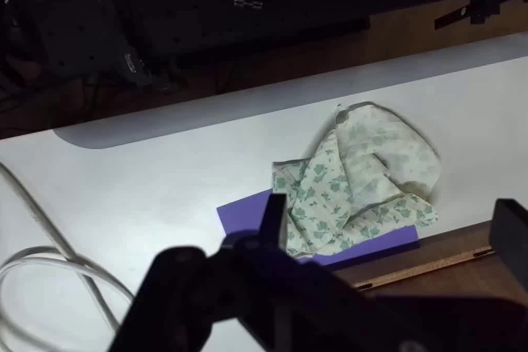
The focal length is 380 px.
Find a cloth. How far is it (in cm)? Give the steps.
Pixel: (356, 188)
Endpoints: (336, 114), (371, 237)
Span in pixels = √((371 - 336)² + (237 - 114)²) = 128 px
Actual span ≈ 17.2 cm
Distance = focal length × actual span / span in pixels = 380 × 17.2 / 128 = 51.1 cm
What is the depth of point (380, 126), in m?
0.51
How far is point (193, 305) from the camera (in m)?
0.10
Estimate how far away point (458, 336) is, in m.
0.08
